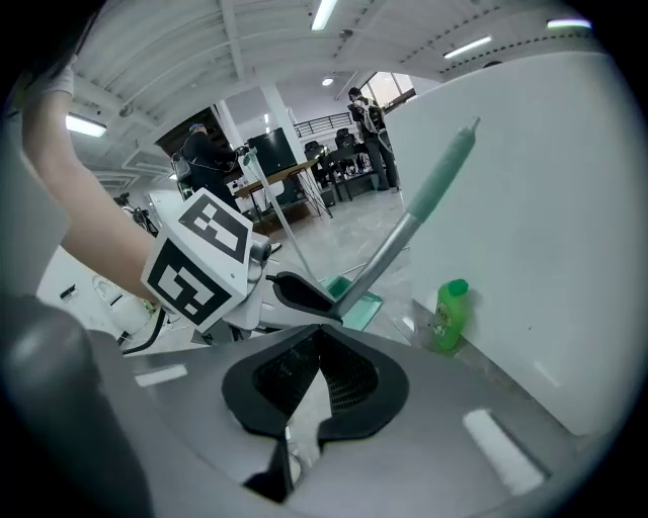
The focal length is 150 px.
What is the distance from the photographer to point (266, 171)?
1.462m

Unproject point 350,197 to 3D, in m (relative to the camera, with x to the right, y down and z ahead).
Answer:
(0.445, -0.972, 2.450)

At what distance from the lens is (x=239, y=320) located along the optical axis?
0.098 meters

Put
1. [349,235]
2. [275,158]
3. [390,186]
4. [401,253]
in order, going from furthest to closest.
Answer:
1. [390,186]
2. [275,158]
3. [349,235]
4. [401,253]

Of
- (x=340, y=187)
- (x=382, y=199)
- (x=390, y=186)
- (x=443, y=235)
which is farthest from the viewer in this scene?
(x=340, y=187)

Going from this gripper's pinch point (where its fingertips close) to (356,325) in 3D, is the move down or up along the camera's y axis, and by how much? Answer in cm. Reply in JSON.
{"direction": "down", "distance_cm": 18.6}

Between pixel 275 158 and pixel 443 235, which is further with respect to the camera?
pixel 275 158

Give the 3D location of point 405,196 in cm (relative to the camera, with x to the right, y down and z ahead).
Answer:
(20.0, -14.5, 33.7)

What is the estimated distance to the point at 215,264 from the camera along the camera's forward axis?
7.6 cm

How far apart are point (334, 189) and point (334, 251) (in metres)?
2.071

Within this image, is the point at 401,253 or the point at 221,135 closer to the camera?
the point at 401,253

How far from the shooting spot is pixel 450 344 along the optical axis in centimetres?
28.7

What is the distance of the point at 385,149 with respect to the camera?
1979mm

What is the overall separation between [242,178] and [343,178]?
6.881 ft

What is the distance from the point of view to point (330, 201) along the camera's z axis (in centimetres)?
274.0

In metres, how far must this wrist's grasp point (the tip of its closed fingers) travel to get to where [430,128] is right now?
0.348

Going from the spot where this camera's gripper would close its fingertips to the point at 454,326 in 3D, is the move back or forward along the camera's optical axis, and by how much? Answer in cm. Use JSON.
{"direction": "forward", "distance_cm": 15.0}

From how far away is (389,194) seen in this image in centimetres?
195.6

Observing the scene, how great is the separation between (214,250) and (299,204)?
8.635 feet

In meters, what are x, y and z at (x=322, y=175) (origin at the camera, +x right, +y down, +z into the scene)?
(-0.043, -1.918, 3.405)

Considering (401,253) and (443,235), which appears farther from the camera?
(401,253)

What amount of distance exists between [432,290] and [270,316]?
17.62 inches

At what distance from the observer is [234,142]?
233.6 cm

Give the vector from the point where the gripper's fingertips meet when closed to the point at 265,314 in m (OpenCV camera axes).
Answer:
(-0.041, -0.005, 0.011)

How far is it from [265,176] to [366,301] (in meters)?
1.577

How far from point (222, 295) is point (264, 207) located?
2.880 m

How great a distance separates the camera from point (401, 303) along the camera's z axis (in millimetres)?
505
